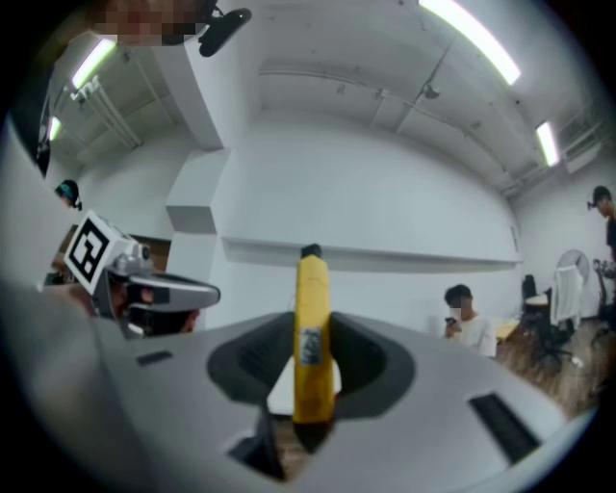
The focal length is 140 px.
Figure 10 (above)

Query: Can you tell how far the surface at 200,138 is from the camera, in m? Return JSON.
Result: {"answer_m": 0.794}
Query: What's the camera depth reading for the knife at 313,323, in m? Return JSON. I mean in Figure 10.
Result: {"answer_m": 0.107}
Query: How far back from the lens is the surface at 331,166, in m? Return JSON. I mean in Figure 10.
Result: {"answer_m": 1.142}
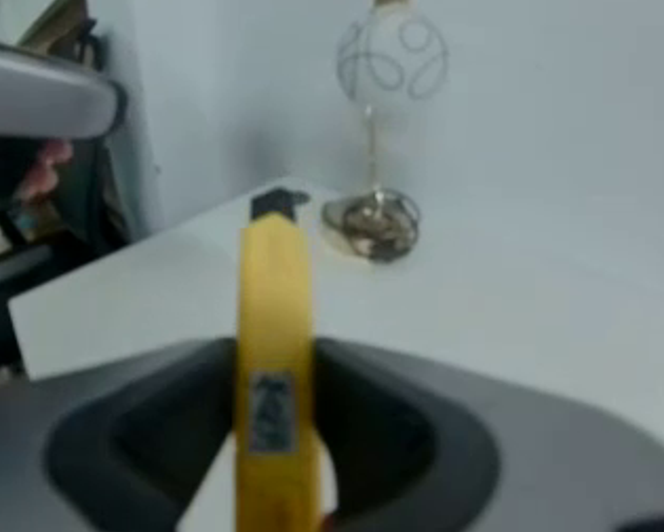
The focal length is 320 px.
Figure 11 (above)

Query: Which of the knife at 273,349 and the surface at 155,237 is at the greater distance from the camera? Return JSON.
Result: {"answer": "surface at 155,237"}
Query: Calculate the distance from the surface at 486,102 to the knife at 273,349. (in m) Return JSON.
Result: {"answer_m": 0.482}
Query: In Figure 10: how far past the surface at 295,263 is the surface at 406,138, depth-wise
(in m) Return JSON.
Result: {"answer_m": 0.376}
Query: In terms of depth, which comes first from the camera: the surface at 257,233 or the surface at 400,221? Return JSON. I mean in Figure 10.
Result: {"answer": "surface at 257,233"}
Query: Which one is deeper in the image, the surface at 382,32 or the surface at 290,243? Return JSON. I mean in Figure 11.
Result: {"answer": "surface at 382,32"}
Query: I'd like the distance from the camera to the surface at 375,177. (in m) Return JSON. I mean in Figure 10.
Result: {"answer_m": 1.167}
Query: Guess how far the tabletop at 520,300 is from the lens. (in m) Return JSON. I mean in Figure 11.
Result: {"answer_m": 0.428}
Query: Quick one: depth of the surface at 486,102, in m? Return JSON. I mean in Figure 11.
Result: {"answer_m": 0.425}
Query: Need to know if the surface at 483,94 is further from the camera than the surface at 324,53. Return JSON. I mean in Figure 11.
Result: {"answer": false}
